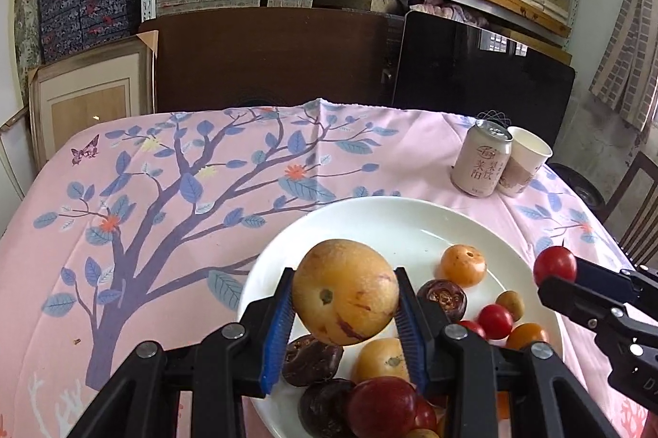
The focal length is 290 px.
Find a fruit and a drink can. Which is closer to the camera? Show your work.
Fruit: pixel (343, 285), depth ≈ 9.4 cm
Drink can: pixel (484, 155), depth ≈ 32.8 cm
Comparison: 9.4 < 32.8
Closer to the camera: fruit
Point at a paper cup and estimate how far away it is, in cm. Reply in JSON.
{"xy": [532, 151], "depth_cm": 31.7}
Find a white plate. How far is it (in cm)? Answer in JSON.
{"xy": [412, 233], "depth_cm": 27.8}
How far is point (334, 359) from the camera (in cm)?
15.1
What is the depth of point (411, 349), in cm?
8.1
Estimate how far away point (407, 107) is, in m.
1.03
